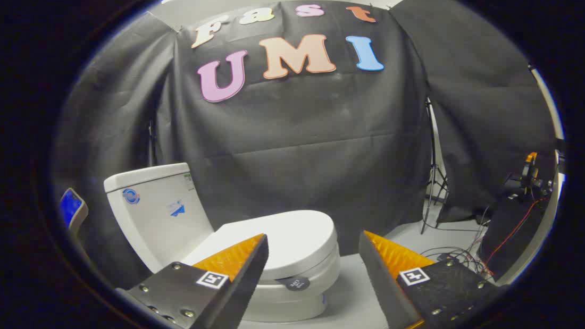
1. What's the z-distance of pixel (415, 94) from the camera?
69.8 centimeters
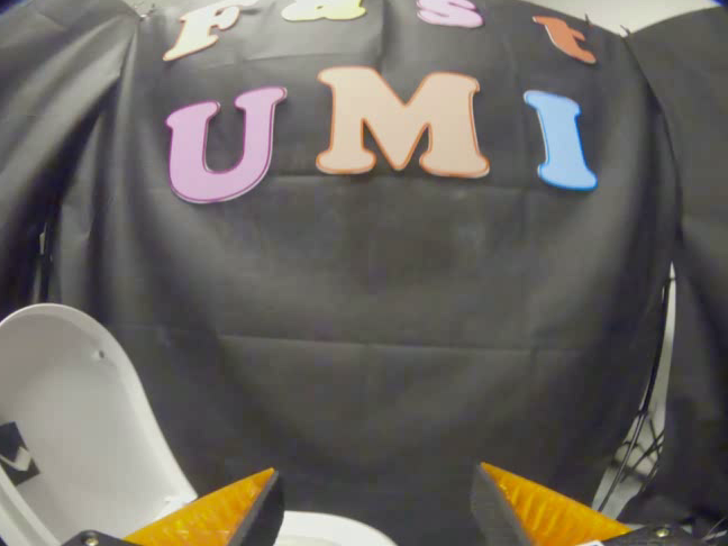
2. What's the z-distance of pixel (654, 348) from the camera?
74.0 centimeters
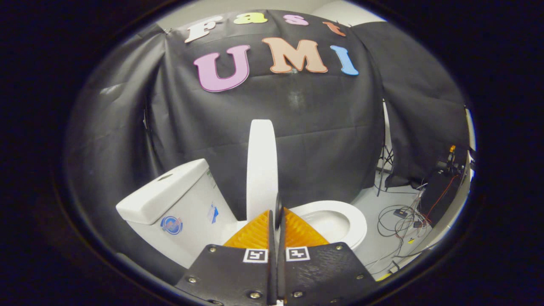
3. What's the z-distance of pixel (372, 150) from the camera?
82.0 centimeters
